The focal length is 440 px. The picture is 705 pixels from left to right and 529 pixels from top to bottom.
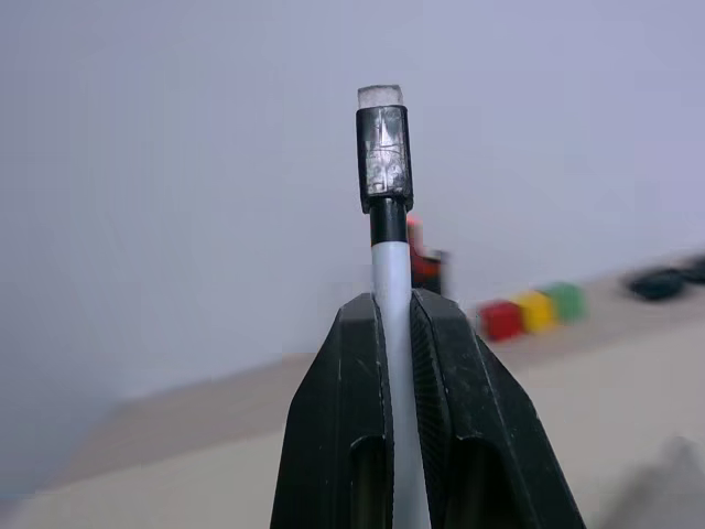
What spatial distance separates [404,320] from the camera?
9.7 cm

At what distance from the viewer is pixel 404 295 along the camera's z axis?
100 millimetres

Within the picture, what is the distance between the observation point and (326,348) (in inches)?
2.94

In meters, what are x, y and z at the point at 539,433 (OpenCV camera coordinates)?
(0.027, 0.024, 0.061)

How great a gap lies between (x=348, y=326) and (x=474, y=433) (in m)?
0.029

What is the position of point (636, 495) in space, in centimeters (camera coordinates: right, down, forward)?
(18.5, 14.9, 27.6)

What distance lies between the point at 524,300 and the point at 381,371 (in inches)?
21.28

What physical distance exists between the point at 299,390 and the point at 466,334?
2.9cm

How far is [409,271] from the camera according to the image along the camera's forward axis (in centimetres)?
10.4

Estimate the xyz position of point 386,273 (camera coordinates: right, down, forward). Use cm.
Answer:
(0.8, 0.2, 10.2)

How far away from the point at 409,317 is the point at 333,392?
1.42 inches

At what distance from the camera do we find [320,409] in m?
0.064

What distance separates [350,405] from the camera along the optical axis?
0.063m

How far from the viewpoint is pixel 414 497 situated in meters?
0.083

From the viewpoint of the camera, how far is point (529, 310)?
0.556 metres

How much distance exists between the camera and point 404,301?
9.9cm
